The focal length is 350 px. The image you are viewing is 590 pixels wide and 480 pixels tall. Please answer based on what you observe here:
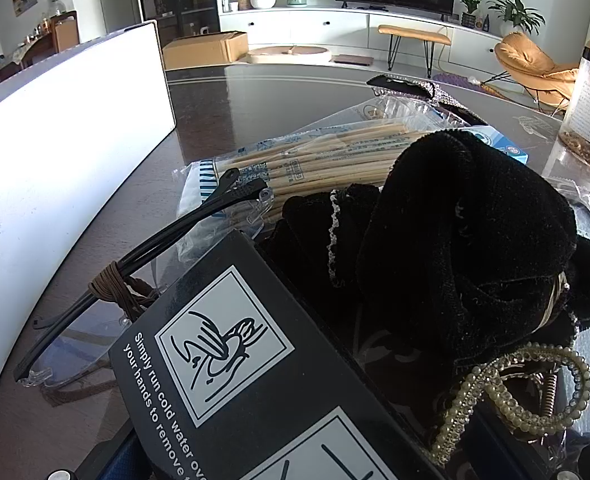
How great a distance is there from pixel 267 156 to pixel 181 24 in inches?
105.83

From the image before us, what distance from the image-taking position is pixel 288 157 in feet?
0.460

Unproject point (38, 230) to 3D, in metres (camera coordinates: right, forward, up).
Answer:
(-0.129, 0.138, 0.011)

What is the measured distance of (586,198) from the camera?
0.164 meters

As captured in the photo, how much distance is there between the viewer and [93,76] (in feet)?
0.500

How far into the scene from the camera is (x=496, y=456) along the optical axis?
6.1 centimetres

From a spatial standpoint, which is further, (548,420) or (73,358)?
(73,358)

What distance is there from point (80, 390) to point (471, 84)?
193.9 cm

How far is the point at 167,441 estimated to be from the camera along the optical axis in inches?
2.71

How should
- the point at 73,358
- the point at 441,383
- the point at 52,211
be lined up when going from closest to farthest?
1. the point at 441,383
2. the point at 73,358
3. the point at 52,211

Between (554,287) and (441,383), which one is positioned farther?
(441,383)

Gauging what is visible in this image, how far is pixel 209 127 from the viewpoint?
24.8 centimetres

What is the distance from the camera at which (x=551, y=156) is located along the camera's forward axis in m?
0.227

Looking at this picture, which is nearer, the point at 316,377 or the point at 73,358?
the point at 316,377

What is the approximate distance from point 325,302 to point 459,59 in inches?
82.47

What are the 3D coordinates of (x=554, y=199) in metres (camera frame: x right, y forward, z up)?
(0.062, 0.065, 0.013)

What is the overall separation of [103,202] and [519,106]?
16.12 inches

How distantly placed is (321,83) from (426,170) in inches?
11.29

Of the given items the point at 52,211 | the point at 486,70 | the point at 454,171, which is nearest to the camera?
the point at 454,171

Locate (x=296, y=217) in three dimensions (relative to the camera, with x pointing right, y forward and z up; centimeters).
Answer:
(0.0, 10.1, 0.7)

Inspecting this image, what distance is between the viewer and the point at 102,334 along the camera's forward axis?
129 mm

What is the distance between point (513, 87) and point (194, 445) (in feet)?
6.439

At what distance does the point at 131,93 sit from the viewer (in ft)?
0.618
